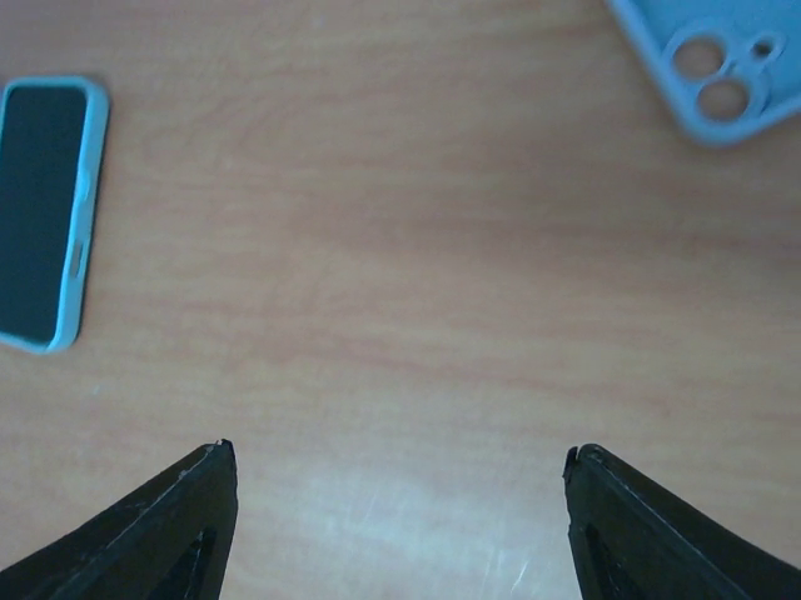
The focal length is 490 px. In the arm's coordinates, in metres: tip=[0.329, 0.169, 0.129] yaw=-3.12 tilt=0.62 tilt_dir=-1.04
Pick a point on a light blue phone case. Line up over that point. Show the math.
Light blue phone case: at (757, 31)
Where the gripper would land: (495, 399)
Error right in the picture ≈ 0.099 m
Error up in the picture ≈ 0.137 m
Picture right, in the arm's axes = (cos(yaw), sin(yaw)) = (cos(-3.12), sin(-3.12)) = (-1.000, -0.022)
Picture up, in the arm's axes = (-sin(yaw), cos(yaw)) = (0.022, -1.000)
Move = error right × picture right + error up × picture up = 0.099 × (-1.000, -0.022) + 0.137 × (0.022, -1.000) = (-0.096, -0.139) m
Target = tip + move = (0.329, 0.169) + (-0.096, -0.139) = (0.233, 0.030) m
Distance to move = √((-0.096)² + (-0.139)²) = 0.169 m
Lined up before the move (within 0.02 m)? 0.169 ≥ 0.02, so no
